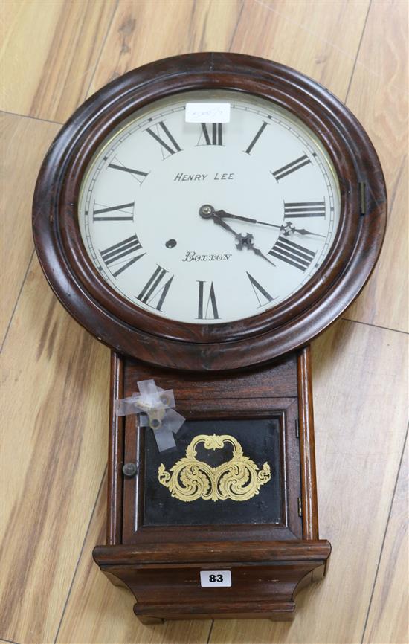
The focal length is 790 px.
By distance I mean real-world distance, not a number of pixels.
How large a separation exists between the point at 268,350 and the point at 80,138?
473mm

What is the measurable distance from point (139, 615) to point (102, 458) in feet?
0.85

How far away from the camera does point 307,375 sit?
3.80 ft

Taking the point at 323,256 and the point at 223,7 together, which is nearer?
the point at 323,256

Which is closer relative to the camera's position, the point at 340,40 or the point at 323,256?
the point at 323,256

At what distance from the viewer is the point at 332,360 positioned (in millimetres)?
1314

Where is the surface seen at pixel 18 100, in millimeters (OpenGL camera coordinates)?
(-355, 421, -1496)

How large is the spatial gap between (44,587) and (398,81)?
3.52ft

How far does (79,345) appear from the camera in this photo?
136 centimetres

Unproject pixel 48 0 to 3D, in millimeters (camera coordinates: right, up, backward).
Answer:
(-307, 634, -1549)

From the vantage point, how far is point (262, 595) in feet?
3.71

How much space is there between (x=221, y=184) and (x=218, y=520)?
1.71 ft

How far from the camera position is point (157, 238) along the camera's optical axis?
48.7 inches

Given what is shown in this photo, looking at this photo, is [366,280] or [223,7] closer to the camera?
[366,280]

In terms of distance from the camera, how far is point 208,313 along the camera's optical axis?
3.89 feet

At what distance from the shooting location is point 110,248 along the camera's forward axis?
4.05 ft

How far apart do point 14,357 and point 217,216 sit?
0.43 m

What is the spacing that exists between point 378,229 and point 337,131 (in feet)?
0.60

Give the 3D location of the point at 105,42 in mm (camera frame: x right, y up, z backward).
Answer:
(-189, 537, -1510)

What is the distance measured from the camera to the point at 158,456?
1.15 m

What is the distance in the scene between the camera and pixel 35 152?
4.80ft
